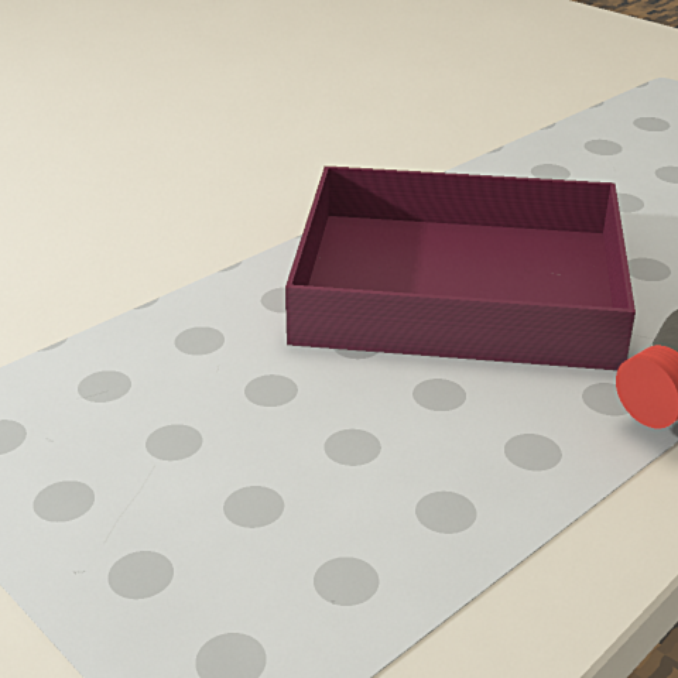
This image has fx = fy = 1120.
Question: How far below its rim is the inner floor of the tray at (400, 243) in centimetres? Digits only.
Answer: 2.8

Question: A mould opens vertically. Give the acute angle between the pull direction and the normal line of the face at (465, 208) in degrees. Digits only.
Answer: 90

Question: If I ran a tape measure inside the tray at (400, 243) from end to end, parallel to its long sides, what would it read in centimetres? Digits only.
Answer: 14.4

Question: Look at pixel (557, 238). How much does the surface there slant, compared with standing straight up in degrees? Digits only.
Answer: 89

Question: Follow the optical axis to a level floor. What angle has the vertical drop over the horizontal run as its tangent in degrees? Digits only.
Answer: 35

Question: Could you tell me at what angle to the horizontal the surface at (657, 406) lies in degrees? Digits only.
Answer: 90

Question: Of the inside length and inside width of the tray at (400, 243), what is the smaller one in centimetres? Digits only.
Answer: 11.6

